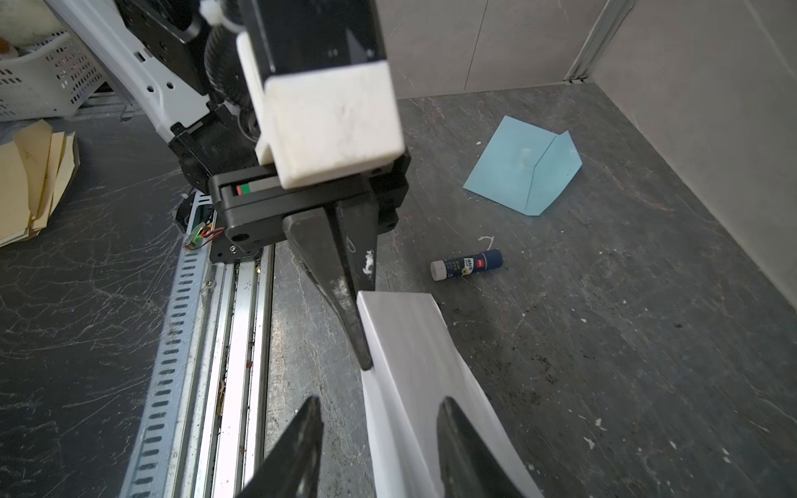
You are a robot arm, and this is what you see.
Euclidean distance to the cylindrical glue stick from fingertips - 12.1 in
